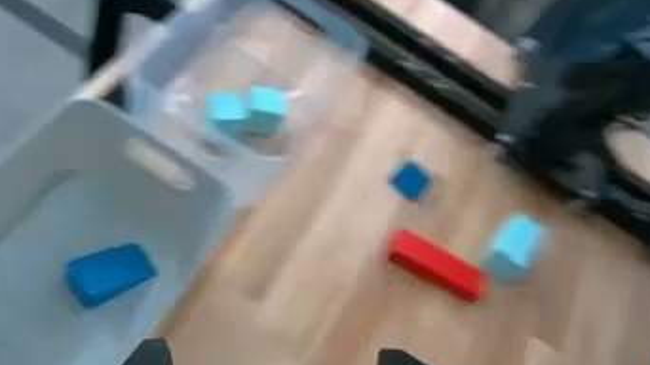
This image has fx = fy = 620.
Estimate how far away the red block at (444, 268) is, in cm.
55.6
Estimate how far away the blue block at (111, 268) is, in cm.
44.6
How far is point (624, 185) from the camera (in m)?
0.667
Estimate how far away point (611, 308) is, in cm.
60.0
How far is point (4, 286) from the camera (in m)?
0.417
